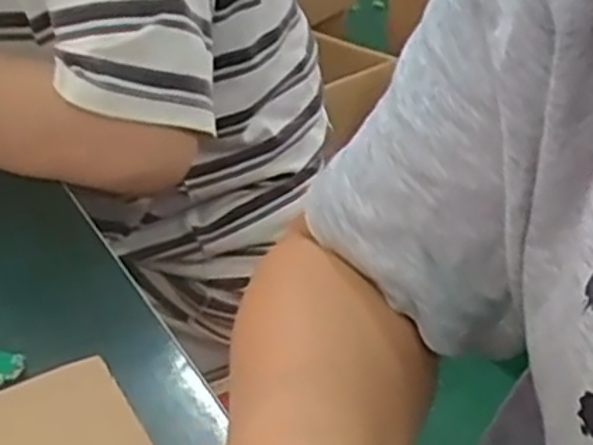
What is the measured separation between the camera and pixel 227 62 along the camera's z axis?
0.64m

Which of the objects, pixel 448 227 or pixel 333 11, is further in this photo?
pixel 333 11

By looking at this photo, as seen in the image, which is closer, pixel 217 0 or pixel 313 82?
pixel 217 0

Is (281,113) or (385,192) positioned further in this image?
(281,113)

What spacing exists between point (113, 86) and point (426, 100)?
0.815 feet

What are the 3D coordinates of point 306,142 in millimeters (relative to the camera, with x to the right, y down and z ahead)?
(9, -70, 731)

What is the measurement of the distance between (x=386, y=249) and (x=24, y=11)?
1.253ft

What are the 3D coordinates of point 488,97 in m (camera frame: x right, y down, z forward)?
(0.060, -0.039, 0.256)

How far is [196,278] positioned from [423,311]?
0.42m

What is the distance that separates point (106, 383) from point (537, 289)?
181mm

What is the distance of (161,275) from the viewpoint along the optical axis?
692 millimetres

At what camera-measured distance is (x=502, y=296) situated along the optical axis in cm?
30.4

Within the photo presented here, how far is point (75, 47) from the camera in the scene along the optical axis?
19.33 inches

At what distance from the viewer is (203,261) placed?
27.58 inches

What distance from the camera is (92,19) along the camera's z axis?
489mm

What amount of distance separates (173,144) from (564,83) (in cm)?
33.0

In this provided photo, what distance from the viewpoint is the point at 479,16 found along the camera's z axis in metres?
0.25

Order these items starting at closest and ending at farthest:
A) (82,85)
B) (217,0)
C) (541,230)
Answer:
1. (541,230)
2. (82,85)
3. (217,0)

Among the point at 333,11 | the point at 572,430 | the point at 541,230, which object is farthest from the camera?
the point at 333,11

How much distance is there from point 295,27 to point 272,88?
0.07m

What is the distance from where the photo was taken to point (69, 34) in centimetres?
49.8

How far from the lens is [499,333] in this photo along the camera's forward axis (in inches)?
12.50

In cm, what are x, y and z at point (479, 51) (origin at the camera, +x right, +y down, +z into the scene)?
(5.7, -5.4, 25.7)
